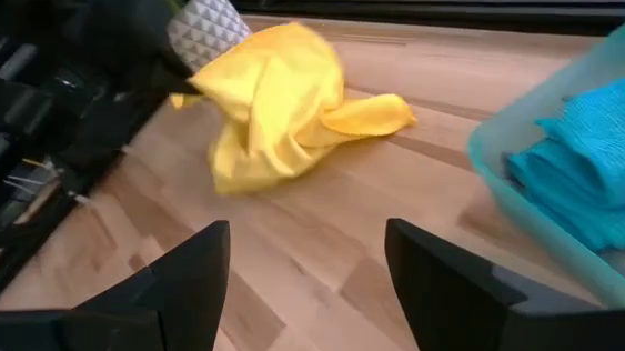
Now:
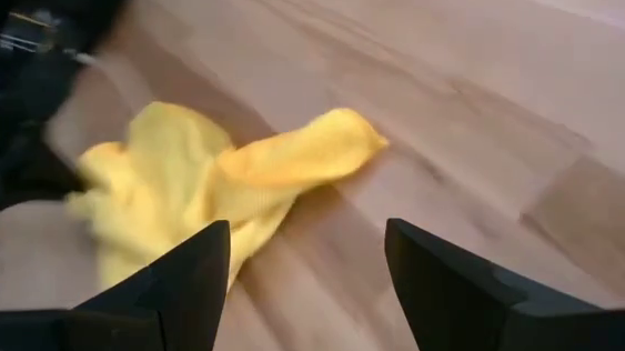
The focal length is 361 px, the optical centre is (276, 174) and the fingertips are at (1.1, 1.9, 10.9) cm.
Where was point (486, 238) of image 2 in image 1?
[323, 304]
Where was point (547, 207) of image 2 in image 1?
[350, 284]
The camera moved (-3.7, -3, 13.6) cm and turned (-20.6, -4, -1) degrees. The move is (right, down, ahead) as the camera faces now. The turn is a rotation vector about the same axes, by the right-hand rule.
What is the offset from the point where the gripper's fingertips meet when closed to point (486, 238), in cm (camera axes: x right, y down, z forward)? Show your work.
Same point in image 1: (323, 304)
Lens distortion: small
With the camera's turn undone = (323, 304) rotated by (20.6, 4, 1) degrees = (344, 171)
Parallax in x = 344 - 486 = -142 px
Pixels from centre = 344 - 276 = 68 px
Depth = (focal length * move right - pixels from centre * move ahead) / parallax = (361 * (-3.7) - 68 * 13.6) / (-142) = (-1335.7 - 924.8) / (-142) = -2260.5 / (-142) = 15.9 cm
Right of the camera = (x - centre x) * depth / focal length = (486 - 276) * 15.9 / 361 = 9.2 cm
Down from the camera = (y - centre y) * depth / focal length = (238 - 174) * 15.9 / 361 = 2.8 cm
Offset = (right, down, depth) - fingertips = (9.2, 2.8, 15.9) - (1.1, 1.9, 10.9) = (8.1, 0.9, 5.0) cm
Between the fingers? no
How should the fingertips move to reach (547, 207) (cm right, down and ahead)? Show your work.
Same point in image 1: (350, 284)
Lens distortion: small
With the camera's turn undone = (350, 284) rotated by (20.6, 4, 1) degrees = (372, 153)
Parallax in x = 372 - 547 = -175 px
Pixels from centre = 372 - 276 = 96 px
Depth = (focal length * move right - pixels from centre * move ahead) / parallax = (361 * (-3.7) - 96 * 13.6) / (-175) = (-1335.7 - 1305.6) / (-175) = -2641.3 / (-175) = 15.1 cm
Right of the camera: about 11.5 cm
Down from the camera: about 1.4 cm
Offset = (right, down, depth) - fingertips = (11.5, 1.4, 15.1) - (1.1, 1.9, 10.9) = (10.4, -0.5, 4.2) cm
Between the fingers? no
